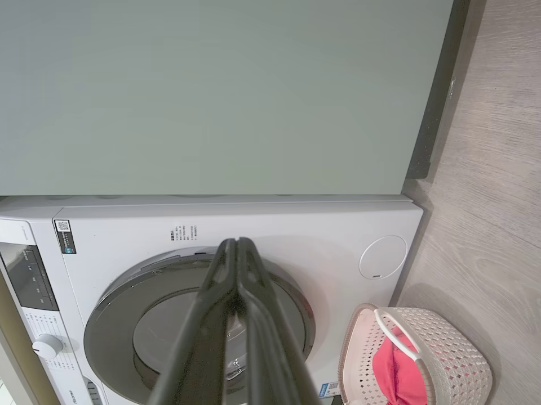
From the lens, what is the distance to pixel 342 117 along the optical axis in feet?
1.66

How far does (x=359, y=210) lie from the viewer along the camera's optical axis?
57.7 cm

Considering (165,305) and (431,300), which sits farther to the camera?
(431,300)

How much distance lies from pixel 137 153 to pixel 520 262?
634mm

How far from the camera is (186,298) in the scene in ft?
1.75

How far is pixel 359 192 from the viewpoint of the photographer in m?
0.57

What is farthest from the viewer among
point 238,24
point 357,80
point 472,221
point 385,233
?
point 385,233

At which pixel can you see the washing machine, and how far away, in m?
[212,225], 0.500 m

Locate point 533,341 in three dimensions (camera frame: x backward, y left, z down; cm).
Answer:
(-42.8, -39.8, 21.0)

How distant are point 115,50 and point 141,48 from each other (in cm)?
3.7

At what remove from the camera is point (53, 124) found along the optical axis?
15.40 inches

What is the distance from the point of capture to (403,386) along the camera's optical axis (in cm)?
52.6

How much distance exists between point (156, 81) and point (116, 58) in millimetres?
62

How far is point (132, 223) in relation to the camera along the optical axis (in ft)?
1.51

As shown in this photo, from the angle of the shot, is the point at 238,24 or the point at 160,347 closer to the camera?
the point at 238,24

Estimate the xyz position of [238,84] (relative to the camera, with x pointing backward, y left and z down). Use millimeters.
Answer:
(-444, 51, -185)

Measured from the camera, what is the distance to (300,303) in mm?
556

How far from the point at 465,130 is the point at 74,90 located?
2.235ft
